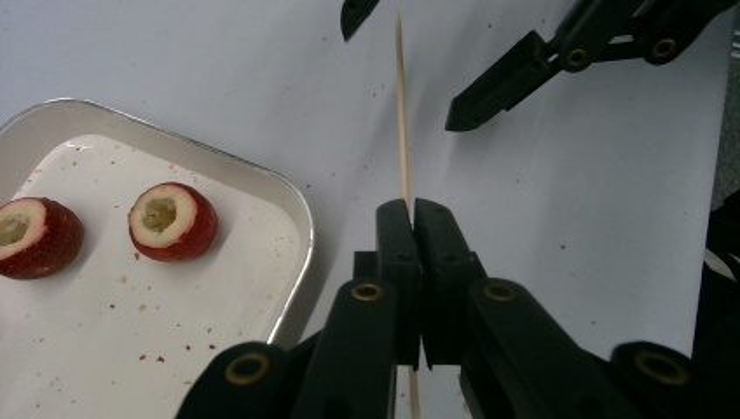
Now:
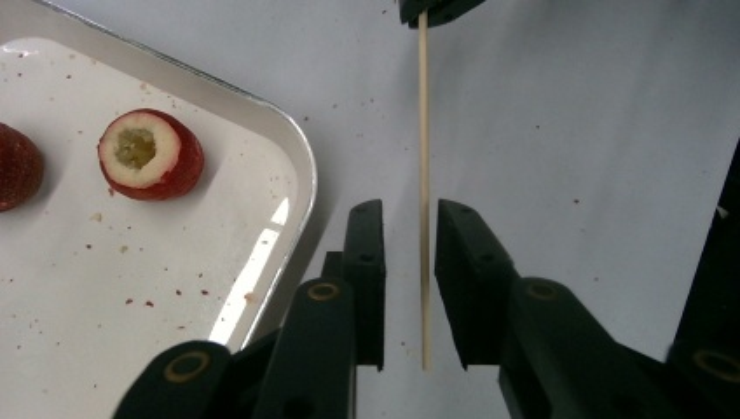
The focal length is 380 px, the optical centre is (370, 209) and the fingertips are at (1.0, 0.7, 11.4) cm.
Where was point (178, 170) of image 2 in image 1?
[194, 231]
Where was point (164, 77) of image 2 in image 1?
[189, 158]
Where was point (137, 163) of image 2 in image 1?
[160, 228]
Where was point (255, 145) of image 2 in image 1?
[262, 210]
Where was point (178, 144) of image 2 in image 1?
[195, 209]
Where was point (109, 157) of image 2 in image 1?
[136, 223]
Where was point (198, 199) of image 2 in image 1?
[211, 260]
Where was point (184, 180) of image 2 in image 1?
[199, 241]
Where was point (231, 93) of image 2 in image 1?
[242, 166]
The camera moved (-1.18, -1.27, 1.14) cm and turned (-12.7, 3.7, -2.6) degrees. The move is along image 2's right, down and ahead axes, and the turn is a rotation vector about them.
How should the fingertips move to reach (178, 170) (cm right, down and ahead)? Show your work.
Same point in image 1: (194, 231)
Lens distortion: small
With the camera's turn undone = (194, 231) rotated by (12.7, -3.7, 2.6) degrees = (161, 136)
Disparity in y = 136 - 170 = -34 px
Pixels from centre = 136 - 209 = -73 px
Depth = (focal length * move down - pixels from centre * move ahead) / disparity = (380 * (-1.27) - (-73) * 1.14) / (-34) = (-482.6 - (-83.22)) / (-34) = -399.38 / (-34) = 11.7 cm
Right of the camera = (x - centre x) * depth / focal length = (178 - 370) * 11.7 / 380 = -5.9 cm
Down from the camera = (y - centre y) * depth / focal length = (170 - 209) * 11.7 / 380 = -1.2 cm
From the fingertips = (right, down, depth) - fingertips = (-5.9, -1.2, 11.7) - (1.0, 0.7, 11.4) = (-6.9, -1.9, 0.3) cm
Between the fingers? no
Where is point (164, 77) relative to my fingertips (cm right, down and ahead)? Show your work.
Same point in image 1: (189, 158)
Lens distortion: small
With the camera's turn undone = (189, 158) rotated by (12.7, -3.7, 2.6) degrees = (150, 55)
Disparity in y = 55 - 77 = -22 px
Pixels from centre = 55 - 209 = -154 px
Depth = (focal length * move down - pixels from centre * move ahead) / disparity = (380 * (-1.27) - (-154) * 1.14) / (-22) = (-482.6 - (-175.56)) / (-22) = -307.04 / (-22) = 14.0 cm
Right of the camera = (x - centre x) * depth / focal length = (164 - 370) * 14.0 / 380 = -7.6 cm
Down from the camera = (y - centre y) * depth / focal length = (77 - 209) * 14.0 / 380 = -4.9 cm
From the fingertips = (right, down, depth) - fingertips = (-7.6, -4.9, 14.0) - (1.0, 0.7, 11.4) = (-8.6, -5.6, 2.6) cm
Between the fingers? no
